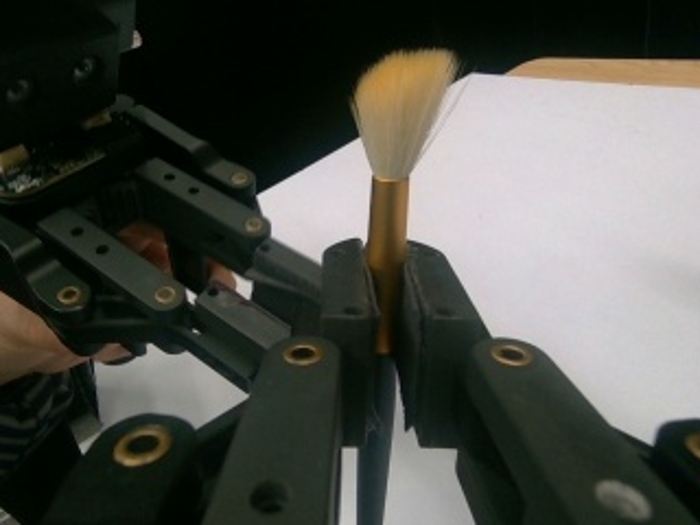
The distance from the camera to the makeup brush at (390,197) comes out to 9.6 cm.
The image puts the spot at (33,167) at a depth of 14.1 cm.
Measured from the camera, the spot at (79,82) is 14.6 cm away.
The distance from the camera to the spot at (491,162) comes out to 39.0 cm.
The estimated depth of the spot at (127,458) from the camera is 5.7 cm.
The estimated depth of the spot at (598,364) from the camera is 21.3 cm.
